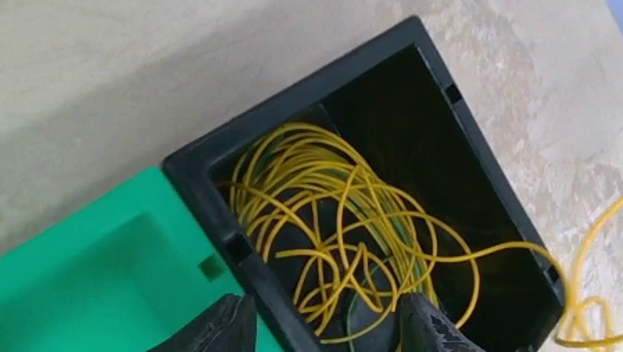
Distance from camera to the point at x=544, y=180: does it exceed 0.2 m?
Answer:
Yes
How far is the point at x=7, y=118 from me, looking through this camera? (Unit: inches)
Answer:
9.3 in.
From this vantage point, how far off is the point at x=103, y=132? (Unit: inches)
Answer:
Around 9.9 in.
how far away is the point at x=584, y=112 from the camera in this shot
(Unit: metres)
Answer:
Close to 0.402 m.
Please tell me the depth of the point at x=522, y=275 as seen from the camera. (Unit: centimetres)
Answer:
It's about 25.6 cm away.
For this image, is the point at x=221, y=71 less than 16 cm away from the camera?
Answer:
No
